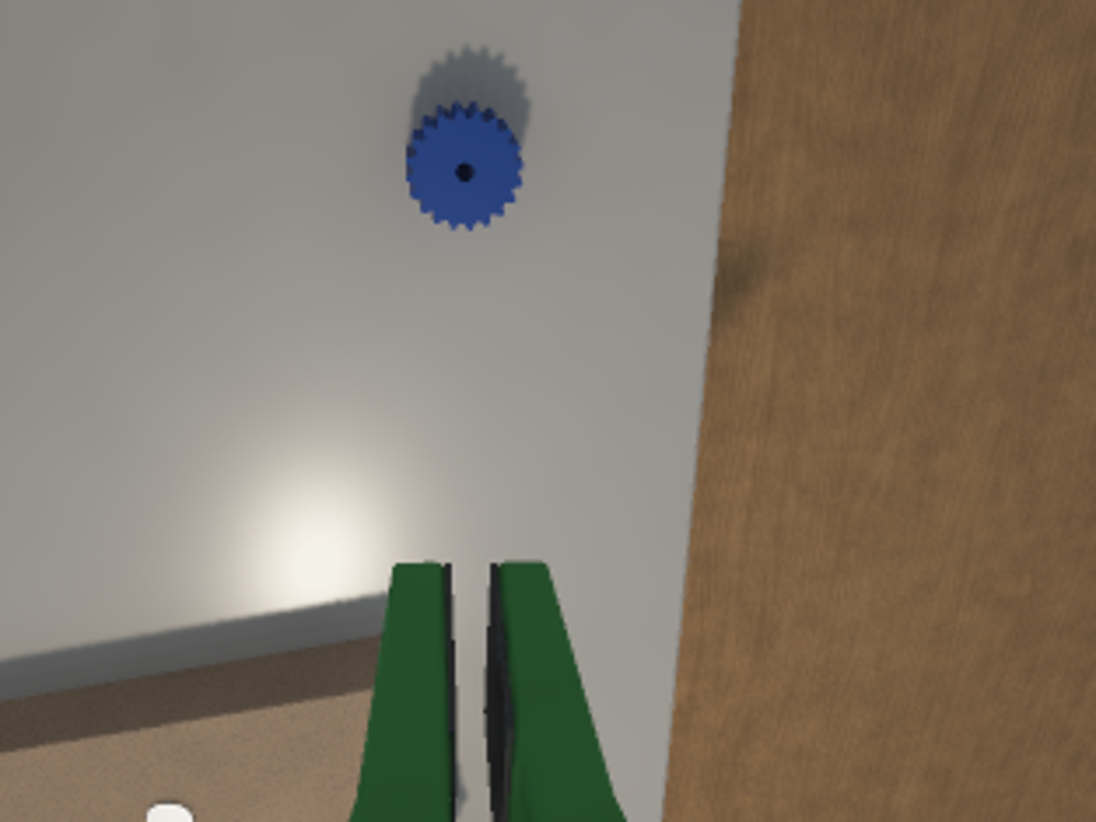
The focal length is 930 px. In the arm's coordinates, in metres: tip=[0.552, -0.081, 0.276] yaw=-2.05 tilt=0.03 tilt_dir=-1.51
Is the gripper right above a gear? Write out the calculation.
Gear: pixel (453, 148)
Going straight down, the gripper lands at: (423, 145)
Gap right in the picture ~ 0.011 m
Gap up in the picture ~ -0.001 m
Picture right, in the arm's axes = (cos(yaw), sin(yaw)) = (cos(-2.05), sin(-2.05)) = (-0.461, -0.887)
Picture up, in the arm's axes = (-sin(yaw), cos(yaw)) = (0.887, -0.461)
Move = gap right * picture right + gap up * picture up = 0.011 * (-0.461, -0.887) + (-0.001) * (0.887, -0.461) = (-0.006, -0.009) m
Target = tip + move = (0.552, -0.081) + (-0.006, -0.009) = (0.546, -0.090) m
Distance to move = sqrt((-0.006)**2 + (-0.009)**2) = 0.011 m
Lined up (within 0.02 m)? 0.011 < 0.02, so yes
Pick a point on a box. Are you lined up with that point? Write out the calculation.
Box: pixel (134, 750)
Going straight down, the gripper lands at: (423, 145)
Gap right in the picture ~ -0.144 m
Gap up in the picture ~ -0.288 m
Picture right, in the arm's axes = (cos(yaw), sin(yaw)) = (cos(-2.05), sin(-2.05)) = (-0.461, -0.887)
Picture up, in the arm's axes = (-sin(yaw), cos(yaw)) = (0.887, -0.461)
Move = gap right * picture right + gap up * picture up = -0.144 * (-0.461, -0.887) + (-0.288) * (0.887, -0.461) = (-0.189, 0.260) m
Target = tip + move = (0.552, -0.081) + (-0.189, 0.260) = (0.363, 0.179) m
Distance to move = sqrt((-0.189)**2 + 0.260**2) = 0.321 m
Lined up (within 0.02 m)? 0.321 >= 0.02, so no
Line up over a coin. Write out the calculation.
Coin: pixel (169, 816)
Going straight down, the gripper lands at: (423, 145)
Gap right in the picture ~ -0.133 m
Gap up in the picture ~ -0.335 m
Picture right, in the arm's axes = (cos(yaw), sin(yaw)) = (cos(-2.05), sin(-2.05)) = (-0.461, -0.887)
Picture up, in the arm's axes = (-sin(yaw), cos(yaw)) = (0.887, -0.461)
Move = gap right * picture right + gap up * picture up = -0.133 * (-0.461, -0.887) + (-0.335) * (0.887, -0.461) = (-0.236, 0.272) m
Target = tip + move = (0.552, -0.081) + (-0.236, 0.272) = (0.316, 0.191) m
Distance to move = sqrt((-0.236)**2 + 0.272**2) = 0.360 m
Lined up before moving (within 0.02 m)? 0.360 >= 0.02, so no
